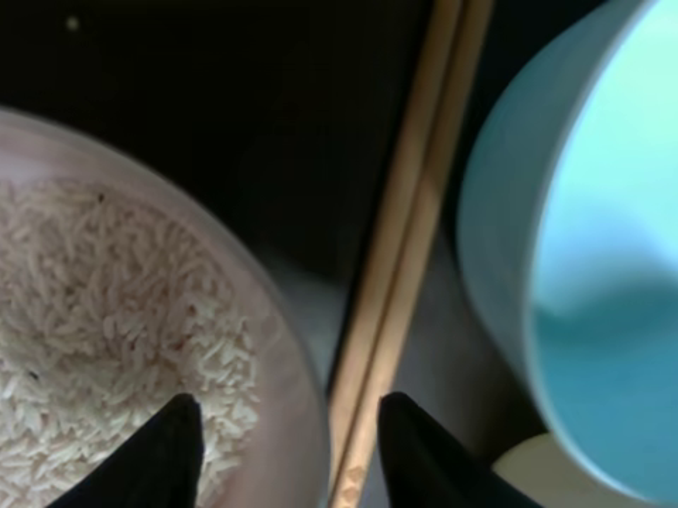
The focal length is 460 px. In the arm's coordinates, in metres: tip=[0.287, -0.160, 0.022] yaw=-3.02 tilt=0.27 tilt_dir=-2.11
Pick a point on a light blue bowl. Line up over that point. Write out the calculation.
Light blue bowl: pixel (598, 205)
Going straight down, the gripper lands at: (269, 372)
Offset right in the picture ≈ 0.093 m
Offset up in the picture ≈ 0.040 m
Picture right, in the arm's axes = (cos(yaw), sin(yaw)) = (cos(-3.02), sin(-3.02)) = (-0.993, -0.121)
Picture up, in the arm's axes = (-sin(yaw), cos(yaw)) = (0.121, -0.993)
Move = offset right × picture right + offset up × picture up = 0.093 × (-0.993, -0.121) + 0.040 × (0.121, -0.993) = (-0.088, -0.051) m
New position = tip + move = (0.287, -0.160) + (-0.088, -0.051) = (0.199, -0.211) m
Length of the move = √((-0.088)² + (-0.051)²) = 0.102 m
Lined up before the move (within 0.02 m)? 0.102 ≥ 0.02, so no
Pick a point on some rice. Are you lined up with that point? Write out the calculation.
Rice: pixel (17, 350)
Going straight down, the gripper lands at: (269, 372)
Offset right in the picture ≈ -0.057 m
Offset up in the picture ≈ 0.009 m
Picture right, in the arm's axes = (cos(yaw), sin(yaw)) = (cos(-3.02), sin(-3.02)) = (-0.993, -0.121)
Picture up, in the arm's axes = (-sin(yaw), cos(yaw)) = (0.121, -0.993)
Move = offset right × picture right + offset up × picture up = -0.057 × (-0.993, -0.121) + 0.009 × (0.121, -0.993) = (0.058, -0.002) m
New position = tip + move = (0.287, -0.160) + (0.058, -0.002) = (0.345, -0.162) m
Length of the move = √(0.058² + (-0.002)²) = 0.058 m
Lined up (within 0.02 m)? 0.058 ≥ 0.02, so no
